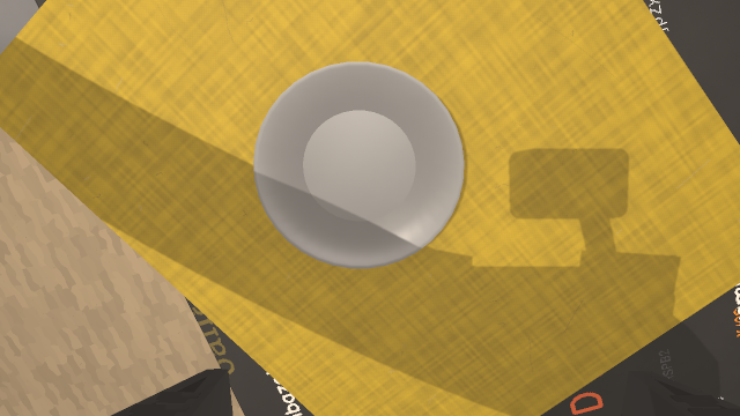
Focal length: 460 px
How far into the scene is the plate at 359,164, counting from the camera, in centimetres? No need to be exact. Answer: 33 centimetres
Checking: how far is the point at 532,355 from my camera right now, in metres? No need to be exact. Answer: 0.38 metres
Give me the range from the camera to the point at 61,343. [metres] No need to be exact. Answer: 1.46 metres
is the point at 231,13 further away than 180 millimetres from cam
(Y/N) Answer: Y
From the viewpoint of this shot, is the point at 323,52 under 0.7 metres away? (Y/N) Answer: Y
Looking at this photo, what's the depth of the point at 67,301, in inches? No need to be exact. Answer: 56 inches
